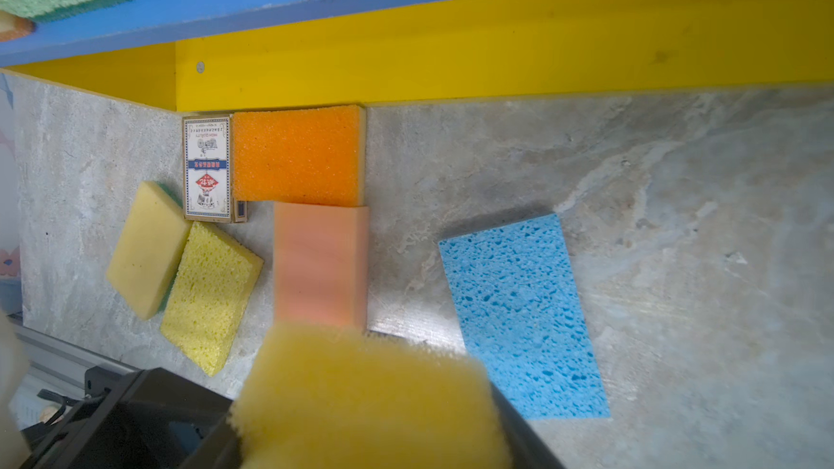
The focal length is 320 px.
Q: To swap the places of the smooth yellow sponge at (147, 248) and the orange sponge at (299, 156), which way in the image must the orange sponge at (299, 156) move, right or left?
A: left
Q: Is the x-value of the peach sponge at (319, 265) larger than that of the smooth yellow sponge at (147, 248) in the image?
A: yes
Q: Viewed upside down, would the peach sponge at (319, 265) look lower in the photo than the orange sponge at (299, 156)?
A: no
